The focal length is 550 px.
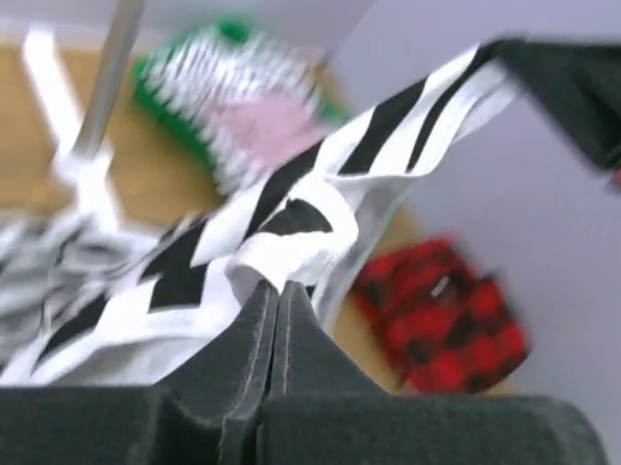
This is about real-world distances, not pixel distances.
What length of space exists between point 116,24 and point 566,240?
25.50 inches

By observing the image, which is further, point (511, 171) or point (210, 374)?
point (511, 171)

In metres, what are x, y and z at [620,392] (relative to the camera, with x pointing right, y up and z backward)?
(0.429, -0.222, -0.765)

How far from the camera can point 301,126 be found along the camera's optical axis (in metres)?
0.783

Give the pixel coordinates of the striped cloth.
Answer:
[274, 205]

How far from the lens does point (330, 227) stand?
0.167 metres

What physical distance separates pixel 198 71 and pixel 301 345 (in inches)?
25.67

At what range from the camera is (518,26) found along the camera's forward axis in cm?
78.4

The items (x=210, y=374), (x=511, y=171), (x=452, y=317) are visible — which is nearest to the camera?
(x=210, y=374)

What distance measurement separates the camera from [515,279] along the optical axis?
850 mm

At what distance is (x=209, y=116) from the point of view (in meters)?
0.647

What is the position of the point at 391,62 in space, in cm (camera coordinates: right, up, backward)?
(14.0, 29.4, -95.1)

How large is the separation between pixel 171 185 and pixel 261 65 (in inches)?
9.90

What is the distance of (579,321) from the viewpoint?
0.791 metres

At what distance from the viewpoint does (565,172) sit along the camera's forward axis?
2.531 ft

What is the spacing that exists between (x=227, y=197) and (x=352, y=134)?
1.458ft

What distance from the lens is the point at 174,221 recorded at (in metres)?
0.640

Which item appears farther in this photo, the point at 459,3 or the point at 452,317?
the point at 459,3
